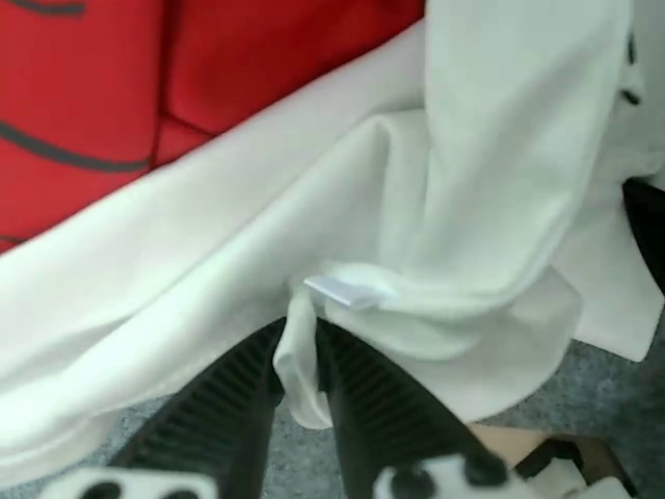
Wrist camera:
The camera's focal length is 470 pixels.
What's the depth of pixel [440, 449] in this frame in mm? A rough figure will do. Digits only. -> 82
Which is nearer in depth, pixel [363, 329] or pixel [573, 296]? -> pixel [363, 329]
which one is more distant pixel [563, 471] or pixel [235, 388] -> pixel [563, 471]
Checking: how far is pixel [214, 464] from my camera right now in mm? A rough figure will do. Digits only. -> 81
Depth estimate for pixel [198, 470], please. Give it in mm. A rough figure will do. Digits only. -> 79
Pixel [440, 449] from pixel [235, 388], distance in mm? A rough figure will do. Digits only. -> 44
